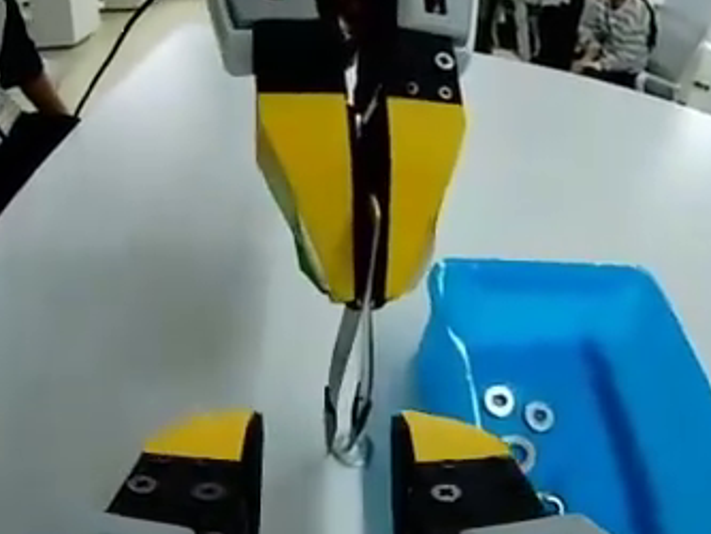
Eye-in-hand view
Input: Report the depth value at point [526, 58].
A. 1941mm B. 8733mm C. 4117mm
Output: A
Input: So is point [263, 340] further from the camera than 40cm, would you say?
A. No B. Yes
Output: A
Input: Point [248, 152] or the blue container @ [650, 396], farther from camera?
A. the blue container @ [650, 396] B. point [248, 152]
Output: B
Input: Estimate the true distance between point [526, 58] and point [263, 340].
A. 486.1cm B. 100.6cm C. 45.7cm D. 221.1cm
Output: D
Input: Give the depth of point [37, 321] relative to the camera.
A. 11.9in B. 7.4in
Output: B
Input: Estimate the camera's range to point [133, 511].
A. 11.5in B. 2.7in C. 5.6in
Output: B
